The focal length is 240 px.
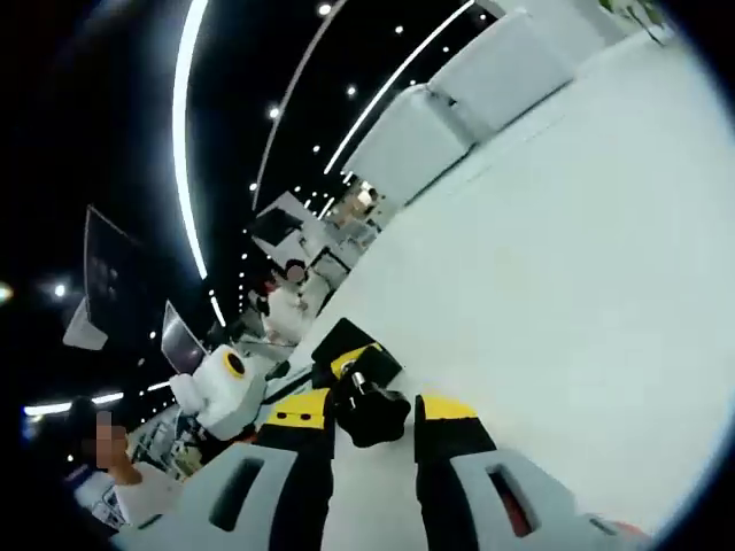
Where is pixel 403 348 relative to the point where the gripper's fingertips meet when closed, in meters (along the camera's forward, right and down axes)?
(0.073, 0.011, 0.007)

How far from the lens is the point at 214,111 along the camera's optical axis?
1820mm

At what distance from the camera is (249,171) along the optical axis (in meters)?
3.38

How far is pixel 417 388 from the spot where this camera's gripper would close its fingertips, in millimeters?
30

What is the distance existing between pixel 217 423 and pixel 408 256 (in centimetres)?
35.1

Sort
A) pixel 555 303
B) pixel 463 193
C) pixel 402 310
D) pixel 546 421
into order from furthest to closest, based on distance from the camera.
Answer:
pixel 463 193 > pixel 402 310 > pixel 555 303 > pixel 546 421

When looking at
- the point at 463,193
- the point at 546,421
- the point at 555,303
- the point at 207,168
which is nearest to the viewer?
the point at 546,421

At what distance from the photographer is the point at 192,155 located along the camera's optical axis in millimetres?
2054

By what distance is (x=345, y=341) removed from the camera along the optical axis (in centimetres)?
20.9

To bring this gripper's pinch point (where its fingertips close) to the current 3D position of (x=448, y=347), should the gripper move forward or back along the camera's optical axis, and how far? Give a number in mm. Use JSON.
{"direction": "forward", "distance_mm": 26}

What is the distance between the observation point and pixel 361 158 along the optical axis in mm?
782

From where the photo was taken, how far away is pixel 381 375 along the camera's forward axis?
167 mm

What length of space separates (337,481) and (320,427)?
0.10 meters

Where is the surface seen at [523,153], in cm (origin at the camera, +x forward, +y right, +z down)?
(28.6, 22.1, -18.8)

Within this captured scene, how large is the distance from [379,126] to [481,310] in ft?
2.34

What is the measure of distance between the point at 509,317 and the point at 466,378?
0.141 ft

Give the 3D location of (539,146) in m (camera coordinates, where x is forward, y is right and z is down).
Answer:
(0.250, 0.229, -0.184)

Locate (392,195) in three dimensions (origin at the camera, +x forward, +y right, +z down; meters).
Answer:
(0.880, 0.054, -0.305)

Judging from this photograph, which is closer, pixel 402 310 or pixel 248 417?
pixel 248 417

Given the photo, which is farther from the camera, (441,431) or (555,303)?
(555,303)

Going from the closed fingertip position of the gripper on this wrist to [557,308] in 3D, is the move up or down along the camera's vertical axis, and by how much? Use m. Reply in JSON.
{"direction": "up", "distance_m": 0.039}

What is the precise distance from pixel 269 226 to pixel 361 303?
186.0cm

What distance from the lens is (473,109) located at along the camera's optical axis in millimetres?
525

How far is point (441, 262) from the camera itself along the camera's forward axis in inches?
10.46

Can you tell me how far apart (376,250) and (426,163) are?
13.36 inches

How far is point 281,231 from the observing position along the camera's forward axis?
199.2 centimetres

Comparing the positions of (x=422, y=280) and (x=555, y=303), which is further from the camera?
(x=422, y=280)
